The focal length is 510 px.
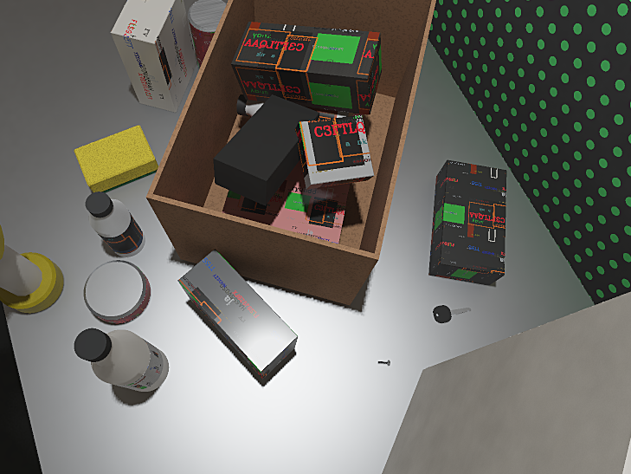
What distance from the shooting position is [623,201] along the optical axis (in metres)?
0.797

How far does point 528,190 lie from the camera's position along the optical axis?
100.3 centimetres

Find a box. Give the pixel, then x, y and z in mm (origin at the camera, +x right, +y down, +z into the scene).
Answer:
(156, 43), at (-219, -265, 690)

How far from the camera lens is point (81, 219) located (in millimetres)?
761

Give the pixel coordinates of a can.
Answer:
(117, 291)

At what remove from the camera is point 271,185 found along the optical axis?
60.4cm

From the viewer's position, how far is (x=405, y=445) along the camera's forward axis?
0.625 metres

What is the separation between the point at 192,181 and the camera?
68.6cm

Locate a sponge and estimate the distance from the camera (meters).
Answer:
(116, 159), 0.757 meters

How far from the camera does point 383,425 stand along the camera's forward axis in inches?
27.32

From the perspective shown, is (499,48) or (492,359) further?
(499,48)

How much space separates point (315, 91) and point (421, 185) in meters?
0.261

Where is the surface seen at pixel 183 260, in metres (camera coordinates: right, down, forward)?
(-0.197, 0.035, 0.752)

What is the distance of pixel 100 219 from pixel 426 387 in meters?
0.467

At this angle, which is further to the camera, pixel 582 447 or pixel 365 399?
pixel 365 399

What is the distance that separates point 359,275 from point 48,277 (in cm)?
42.9

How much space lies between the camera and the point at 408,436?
63.0 centimetres

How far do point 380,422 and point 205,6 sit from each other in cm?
65.8

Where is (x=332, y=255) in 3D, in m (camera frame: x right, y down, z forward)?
(0.019, 0.020, 0.565)
